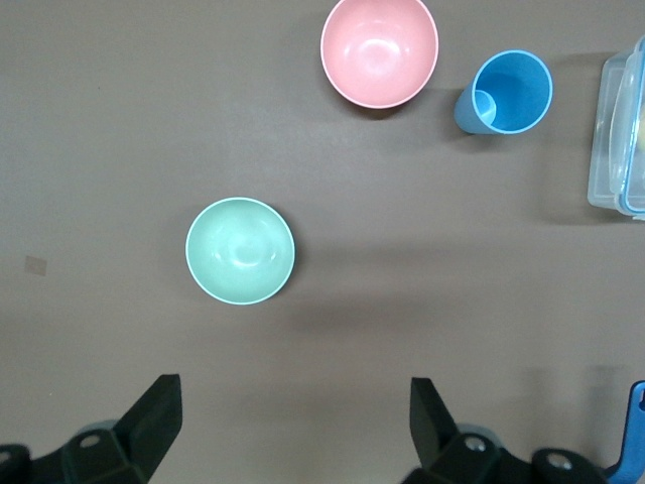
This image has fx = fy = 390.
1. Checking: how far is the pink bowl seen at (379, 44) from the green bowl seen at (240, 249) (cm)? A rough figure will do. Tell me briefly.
Around 32 centimetres.
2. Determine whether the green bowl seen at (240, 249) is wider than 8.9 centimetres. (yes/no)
Yes.
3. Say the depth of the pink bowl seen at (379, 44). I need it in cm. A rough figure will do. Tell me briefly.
About 48 centimetres.
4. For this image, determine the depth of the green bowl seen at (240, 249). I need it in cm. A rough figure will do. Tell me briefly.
53 centimetres.
